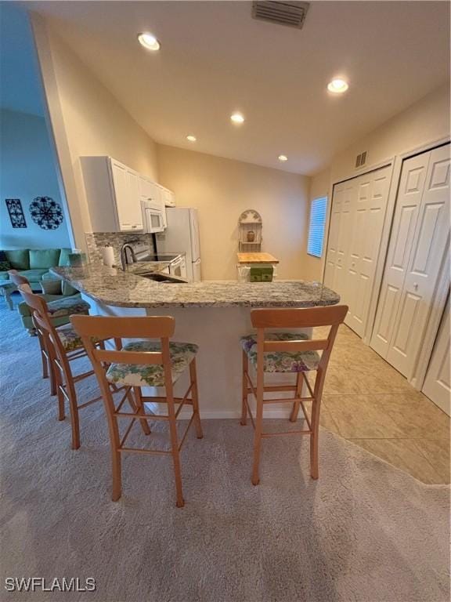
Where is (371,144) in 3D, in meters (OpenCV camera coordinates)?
(1.74, -1.86, 2.83)

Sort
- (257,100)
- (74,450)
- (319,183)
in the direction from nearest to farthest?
(74,450) < (257,100) < (319,183)

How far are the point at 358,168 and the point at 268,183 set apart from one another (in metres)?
2.51

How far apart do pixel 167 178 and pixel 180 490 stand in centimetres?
554

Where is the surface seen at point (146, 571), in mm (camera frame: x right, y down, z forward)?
(-359, 1235, 1084)

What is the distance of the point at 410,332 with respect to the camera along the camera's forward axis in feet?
7.54

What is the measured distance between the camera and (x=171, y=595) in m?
1.02

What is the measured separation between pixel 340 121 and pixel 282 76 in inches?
41.3

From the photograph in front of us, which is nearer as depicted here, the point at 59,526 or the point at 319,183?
the point at 59,526

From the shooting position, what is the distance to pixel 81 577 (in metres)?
1.07

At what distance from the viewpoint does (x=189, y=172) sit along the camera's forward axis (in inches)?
205

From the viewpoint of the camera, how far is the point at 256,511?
4.28ft

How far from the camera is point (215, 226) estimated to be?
5.54 metres

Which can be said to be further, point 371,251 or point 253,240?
point 253,240

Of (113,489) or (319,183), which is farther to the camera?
(319,183)

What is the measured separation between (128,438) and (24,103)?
5.92 metres

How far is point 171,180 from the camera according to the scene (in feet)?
17.3

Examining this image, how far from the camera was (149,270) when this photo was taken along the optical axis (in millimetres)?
3061

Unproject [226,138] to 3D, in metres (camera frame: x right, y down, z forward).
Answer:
(0.02, -2.67, 3.91)

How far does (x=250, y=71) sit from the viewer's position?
204 centimetres

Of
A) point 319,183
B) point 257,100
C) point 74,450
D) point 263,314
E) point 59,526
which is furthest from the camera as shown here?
point 319,183

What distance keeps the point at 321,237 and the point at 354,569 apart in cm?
465

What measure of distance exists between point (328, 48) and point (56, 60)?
2256 millimetres
